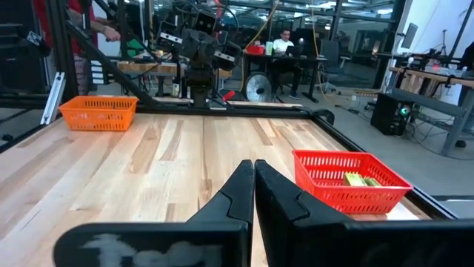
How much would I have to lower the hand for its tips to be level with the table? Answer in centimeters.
18.1
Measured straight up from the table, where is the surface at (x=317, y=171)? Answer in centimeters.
1.8
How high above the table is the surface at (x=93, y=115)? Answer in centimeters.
4.0
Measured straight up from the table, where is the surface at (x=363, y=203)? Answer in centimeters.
2.4
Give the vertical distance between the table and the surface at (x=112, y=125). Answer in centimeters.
1.7
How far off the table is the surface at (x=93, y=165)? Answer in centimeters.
0.0
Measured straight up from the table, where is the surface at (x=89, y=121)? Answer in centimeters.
2.6
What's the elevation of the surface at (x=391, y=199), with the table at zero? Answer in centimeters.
3.2
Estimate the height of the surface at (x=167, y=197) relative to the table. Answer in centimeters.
0.0
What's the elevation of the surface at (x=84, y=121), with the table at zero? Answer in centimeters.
2.6
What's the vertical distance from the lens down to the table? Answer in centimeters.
23.9
